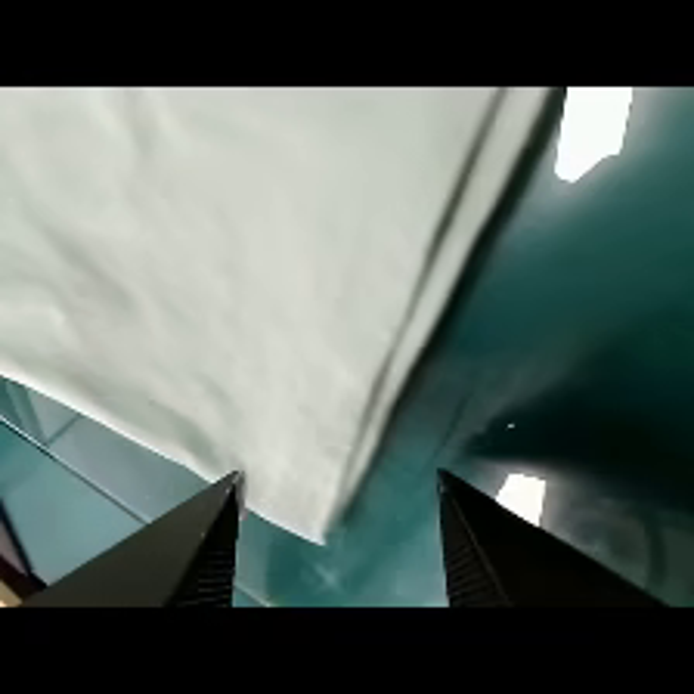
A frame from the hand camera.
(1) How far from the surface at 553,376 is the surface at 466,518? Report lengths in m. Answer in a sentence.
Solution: The vector from the surface at 466,518 to the surface at 553,376 has a length of 0.033 metres.
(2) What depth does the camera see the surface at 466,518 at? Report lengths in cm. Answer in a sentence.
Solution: Measured from the camera, the surface at 466,518 is 14.3 centimetres away.
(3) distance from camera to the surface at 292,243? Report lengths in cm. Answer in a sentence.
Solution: The estimated depth of the surface at 292,243 from the camera is 14.6 centimetres.
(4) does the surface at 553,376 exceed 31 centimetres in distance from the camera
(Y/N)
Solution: N.
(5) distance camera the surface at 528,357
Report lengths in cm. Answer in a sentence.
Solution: The range from the camera to the surface at 528,357 is 13.5 centimetres.
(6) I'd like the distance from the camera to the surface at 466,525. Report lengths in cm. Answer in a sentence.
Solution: In camera coordinates, the surface at 466,525 has a depth of 14.2 centimetres.
